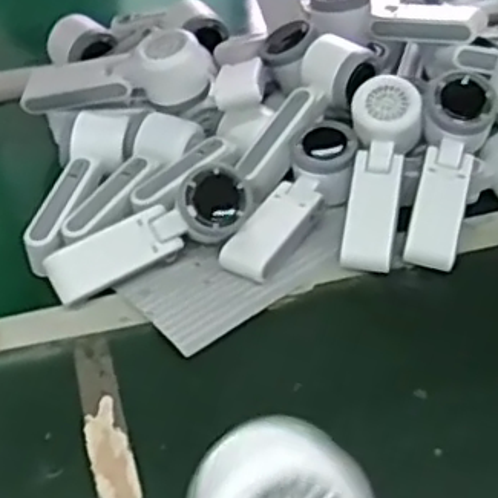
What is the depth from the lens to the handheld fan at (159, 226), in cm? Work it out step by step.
Edges: (57, 293), (244, 185)
Actual size parallel to the image plane ~ 16.8 cm
Size in the image = sqrt((244 - 57)**2 + (293 - 185)**2) = 216 px
Focal length ~ 860 px
Depth = focal length * actual size / size in the image = 860 * 16.8 / 216 = 66.9 cm
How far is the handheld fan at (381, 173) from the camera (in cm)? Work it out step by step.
Edges: (389, 74), (374, 273)
Actual size parallel to the image plane ~ 16.4 cm
Size in the image = sqrt((389 - 374)**2 + (273 - 74)**2) = 200 px
Depth = focal length * actual size / size in the image = 860 * 16.4 / 200 = 70.5 cm
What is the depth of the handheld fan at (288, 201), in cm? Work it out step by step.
Edges: (349, 126), (246, 278)
Actual size parallel to the image plane ~ 15.1 cm
Size in the image = sqrt((349 - 246)**2 + (278 - 126)**2) = 184 px
Depth = focal length * actual size / size in the image = 860 * 15.1 / 184 = 70.6 cm
